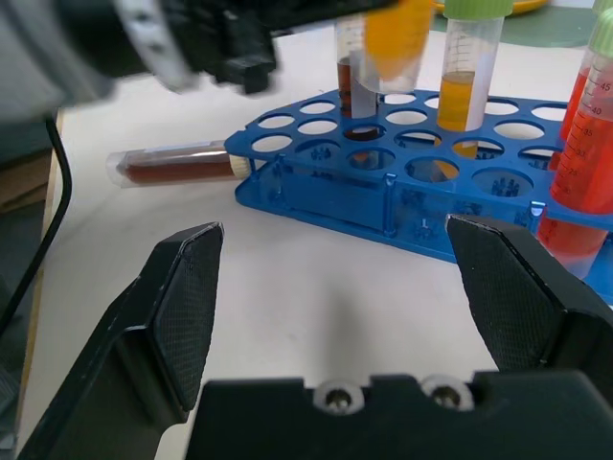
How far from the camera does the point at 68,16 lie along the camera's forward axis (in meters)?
0.130

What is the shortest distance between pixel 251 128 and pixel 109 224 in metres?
0.122

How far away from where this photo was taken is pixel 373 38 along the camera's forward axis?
0.581 ft

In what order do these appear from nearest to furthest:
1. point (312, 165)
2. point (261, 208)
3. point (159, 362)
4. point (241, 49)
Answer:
point (159, 362) < point (241, 49) < point (312, 165) < point (261, 208)

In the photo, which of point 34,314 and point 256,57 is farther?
point 34,314

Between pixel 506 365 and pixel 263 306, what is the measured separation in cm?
13.2

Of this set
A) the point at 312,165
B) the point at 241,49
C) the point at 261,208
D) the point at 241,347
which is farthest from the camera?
the point at 261,208

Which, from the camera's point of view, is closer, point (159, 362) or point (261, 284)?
point (159, 362)

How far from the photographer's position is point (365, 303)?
0.613 feet

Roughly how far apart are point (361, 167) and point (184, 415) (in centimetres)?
17.1

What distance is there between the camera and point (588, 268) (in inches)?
6.92

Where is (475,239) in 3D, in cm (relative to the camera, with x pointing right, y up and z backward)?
(4.2, -0.2, -9.0)

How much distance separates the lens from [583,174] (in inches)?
5.89

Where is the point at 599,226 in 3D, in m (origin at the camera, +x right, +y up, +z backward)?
(0.121, 0.001, -0.151)

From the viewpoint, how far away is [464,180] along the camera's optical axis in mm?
185

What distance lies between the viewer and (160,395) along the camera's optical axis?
0.216ft

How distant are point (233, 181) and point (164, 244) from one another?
0.218 meters

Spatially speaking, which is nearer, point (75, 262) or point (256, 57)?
point (256, 57)

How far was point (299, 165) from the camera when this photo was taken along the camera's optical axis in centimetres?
21.5

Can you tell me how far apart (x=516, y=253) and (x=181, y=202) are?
0.245m

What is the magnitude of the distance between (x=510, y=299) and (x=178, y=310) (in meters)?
0.065

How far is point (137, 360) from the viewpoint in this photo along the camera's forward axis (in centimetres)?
6.2

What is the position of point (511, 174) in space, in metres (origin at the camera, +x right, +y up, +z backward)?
(0.108, 0.028, -0.193)
